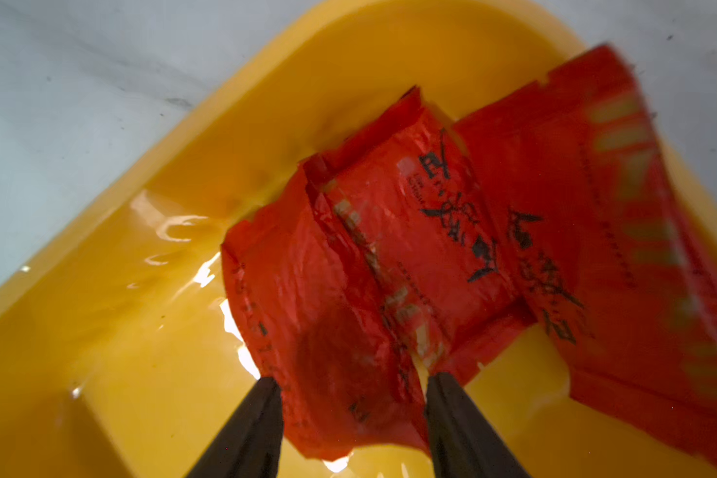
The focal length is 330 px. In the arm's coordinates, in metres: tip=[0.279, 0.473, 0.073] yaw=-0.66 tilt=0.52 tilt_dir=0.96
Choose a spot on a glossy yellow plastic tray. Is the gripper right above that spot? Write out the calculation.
Glossy yellow plastic tray: pixel (71, 399)
Where the gripper would land: (354, 383)
Offset right in the picture ≈ -0.125 m
Offset up in the picture ≈ -0.028 m
Picture right, in the arm's axes = (cos(yaw), sin(yaw)) = (cos(-0.66), sin(-0.66)) = (0.790, -0.613)
Picture up, in the arm's axes = (-sin(yaw), cos(yaw)) = (0.613, 0.790)
Move = offset right × picture right + offset up × picture up = -0.125 × (0.790, -0.613) + (-0.028) × (0.613, 0.790) = (-0.116, 0.055) m
New position = tip + move = (0.279, 0.473) + (-0.116, 0.055) = (0.163, 0.528) m
Distance to move = √((-0.116)² + 0.055²) = 0.128 m
Lined up (within 0.02 m)? 0.128 ≥ 0.02, so no
